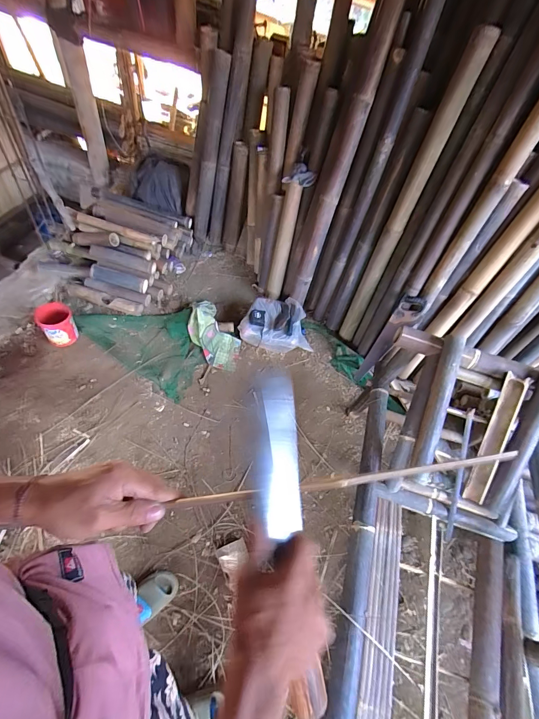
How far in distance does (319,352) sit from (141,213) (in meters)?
1.28

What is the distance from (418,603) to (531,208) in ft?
4.93

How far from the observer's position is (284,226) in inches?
69.97

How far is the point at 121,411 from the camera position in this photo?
1.43 m

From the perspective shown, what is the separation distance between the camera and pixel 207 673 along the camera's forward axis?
983 mm

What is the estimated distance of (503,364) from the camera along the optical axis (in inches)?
45.09

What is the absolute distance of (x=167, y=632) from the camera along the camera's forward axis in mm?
1044

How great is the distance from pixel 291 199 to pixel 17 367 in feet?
4.84

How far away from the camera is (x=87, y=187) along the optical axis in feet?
7.49

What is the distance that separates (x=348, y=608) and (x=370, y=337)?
1.21m

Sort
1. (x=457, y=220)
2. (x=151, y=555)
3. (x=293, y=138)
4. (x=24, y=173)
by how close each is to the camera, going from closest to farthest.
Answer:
1. (x=151, y=555)
2. (x=457, y=220)
3. (x=293, y=138)
4. (x=24, y=173)

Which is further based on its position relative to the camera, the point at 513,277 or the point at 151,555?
the point at 513,277

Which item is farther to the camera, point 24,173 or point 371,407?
point 24,173

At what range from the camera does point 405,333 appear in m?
1.16

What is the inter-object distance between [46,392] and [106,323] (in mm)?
420

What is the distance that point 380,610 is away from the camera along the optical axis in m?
0.90

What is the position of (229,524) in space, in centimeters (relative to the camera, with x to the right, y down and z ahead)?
(-15.4, 62.8, 123.9)

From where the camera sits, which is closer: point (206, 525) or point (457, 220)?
point (206, 525)

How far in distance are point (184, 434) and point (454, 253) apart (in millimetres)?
1353

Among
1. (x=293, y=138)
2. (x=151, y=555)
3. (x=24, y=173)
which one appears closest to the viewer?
(x=151, y=555)

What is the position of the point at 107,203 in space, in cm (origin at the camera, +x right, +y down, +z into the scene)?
(-92.4, -88.3, 193.5)

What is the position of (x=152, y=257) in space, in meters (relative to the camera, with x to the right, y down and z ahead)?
(-0.625, -0.533, 1.788)

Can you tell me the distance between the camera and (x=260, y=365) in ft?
5.48
